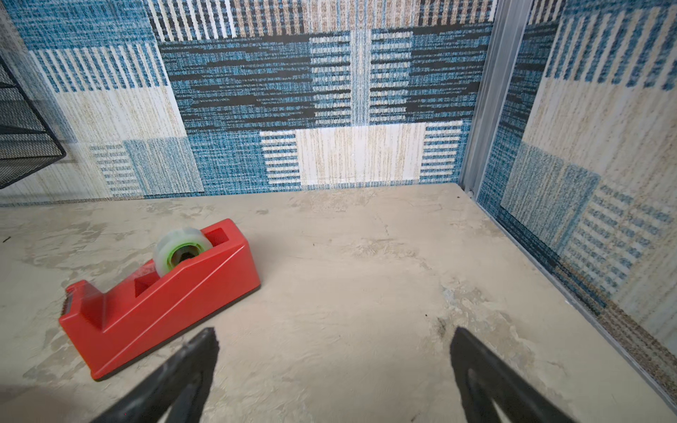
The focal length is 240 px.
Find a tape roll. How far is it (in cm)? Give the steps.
Pixel: (184, 243)
Edges: (169, 232), (185, 259)
Apparent span = sqrt((185 - 169)**2 + (259 - 232)**2) = 31 px
True span ~ 2.9 cm
Depth = focal length * true span / apparent span = 240 * 2.9 / 31 = 22.5 cm
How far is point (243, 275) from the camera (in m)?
0.256
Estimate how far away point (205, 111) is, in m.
0.447
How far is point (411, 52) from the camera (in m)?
0.405
